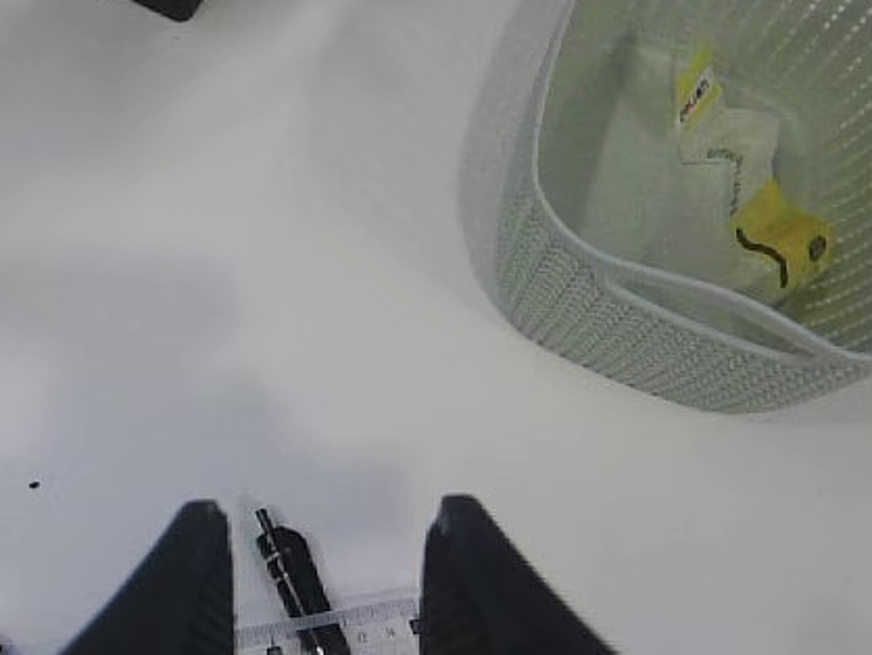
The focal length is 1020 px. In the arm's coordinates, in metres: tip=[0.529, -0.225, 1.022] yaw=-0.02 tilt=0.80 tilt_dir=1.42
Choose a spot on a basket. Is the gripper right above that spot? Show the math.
Basket: at (845, 42)
Spot straight below the gripper: (221, 646)
Error right in the picture ≈ 0.273 m
Error up in the picture ≈ 0.256 m
Picture right, in the arm's axes = (cos(yaw), sin(yaw)) = (cos(-0.02), sin(-0.02)) = (1.000, -0.020)
Picture up, in the arm's axes = (-sin(yaw), cos(yaw)) = (0.020, 1.000)
Move = error right · picture right + error up · picture up = 0.273 · (1.000, -0.020) + 0.256 · (0.020, 1.000) = (0.278, 0.251) m
Goal = tip + move = (0.529, -0.225) + (0.278, 0.251) = (0.807, 0.026) m
Distance to move = √(0.278² + 0.251²) = 0.375 m
Lined up (within 0.02 m)? 0.375 ≥ 0.02, so no
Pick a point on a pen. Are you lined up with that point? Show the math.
Pen: at (284, 551)
Spot straight below the gripper: (221, 646)
Error right in the picture ≈ 0.020 m
Error up in the picture ≈ 0.030 m
Picture right, in the arm's axes = (cos(yaw), sin(yaw)) = (cos(-0.02), sin(-0.02)) = (1.000, -0.020)
Picture up, in the arm's axes = (-sin(yaw), cos(yaw)) = (0.020, 1.000)
Move = error right · picture right + error up · picture up = 0.020 · (1.000, -0.020) + 0.030 · (0.020, 1.000) = (0.021, 0.030) m
Goal = tip + move = (0.529, -0.225) + (0.021, 0.030) = (0.550, -0.195) m
Distance to move = √(0.021² + 0.030²) = 0.037 m
Lined up (within 0.02 m)? 0.037 ≥ 0.02, so no
